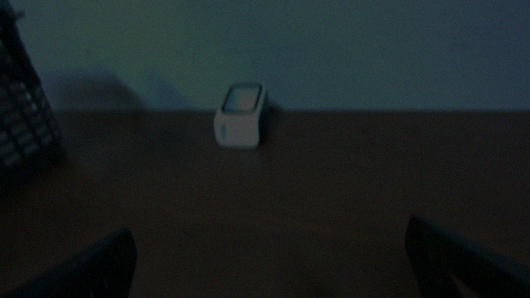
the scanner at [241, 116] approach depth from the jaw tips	39 cm
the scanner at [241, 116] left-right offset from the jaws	Left 4 cm
